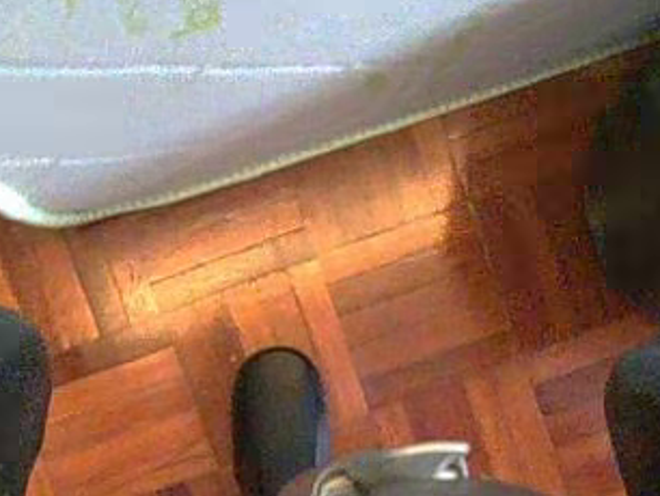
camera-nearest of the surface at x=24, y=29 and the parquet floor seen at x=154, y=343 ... the surface at x=24, y=29
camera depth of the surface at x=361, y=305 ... 66 centimeters
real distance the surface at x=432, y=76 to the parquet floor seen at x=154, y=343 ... 28 centimeters
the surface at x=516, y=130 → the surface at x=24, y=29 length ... 48 centimeters
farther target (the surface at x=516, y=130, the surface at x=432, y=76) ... the surface at x=516, y=130
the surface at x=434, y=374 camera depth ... 66 centimeters
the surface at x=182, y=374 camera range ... 64 centimeters
